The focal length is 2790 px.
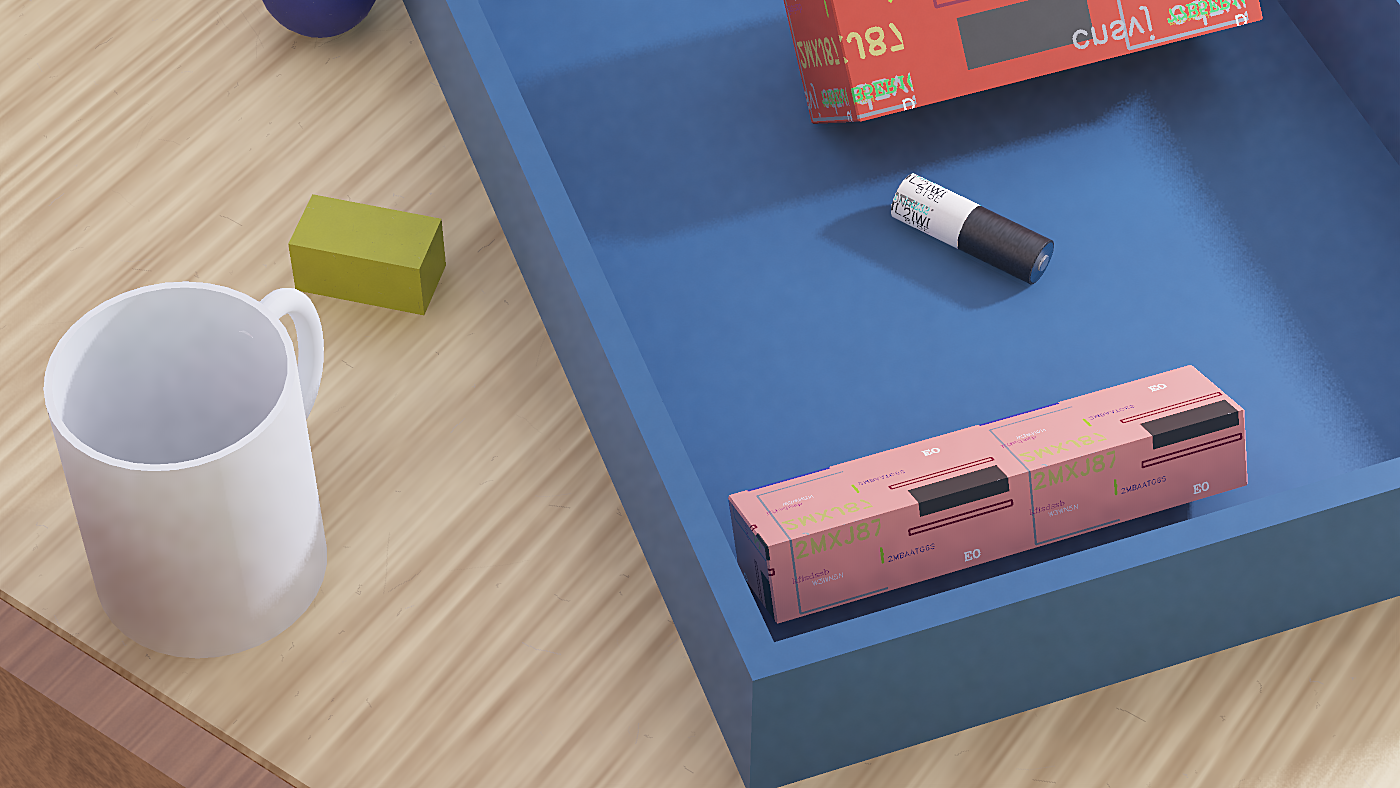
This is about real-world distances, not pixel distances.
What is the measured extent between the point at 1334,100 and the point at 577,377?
38.4 centimetres

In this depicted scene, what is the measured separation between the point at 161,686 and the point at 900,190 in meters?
0.38

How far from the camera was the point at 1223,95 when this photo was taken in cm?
127.1

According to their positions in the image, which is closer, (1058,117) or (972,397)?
(972,397)

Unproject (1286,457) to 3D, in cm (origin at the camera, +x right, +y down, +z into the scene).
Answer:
(23.8, 2.6, 113.3)

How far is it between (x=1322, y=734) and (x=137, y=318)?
47.3cm

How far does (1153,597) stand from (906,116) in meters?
0.32

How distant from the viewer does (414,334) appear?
3.869ft

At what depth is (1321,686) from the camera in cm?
106.4

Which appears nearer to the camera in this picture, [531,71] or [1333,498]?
[1333,498]

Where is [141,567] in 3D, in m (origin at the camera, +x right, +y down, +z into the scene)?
(-0.207, 0.064, 1.031)

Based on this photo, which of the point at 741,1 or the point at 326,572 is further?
the point at 741,1

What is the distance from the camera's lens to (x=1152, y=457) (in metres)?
1.08

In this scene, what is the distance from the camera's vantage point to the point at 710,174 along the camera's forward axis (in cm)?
123.7

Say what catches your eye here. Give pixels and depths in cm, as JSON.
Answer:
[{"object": "mug", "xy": [212, 516], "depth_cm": 100.9}, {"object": "block", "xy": [367, 254], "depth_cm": 117.0}]

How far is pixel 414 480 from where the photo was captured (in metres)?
1.13

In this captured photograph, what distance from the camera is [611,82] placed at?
127.6 centimetres

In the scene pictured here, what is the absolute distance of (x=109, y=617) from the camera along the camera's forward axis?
108.2 centimetres
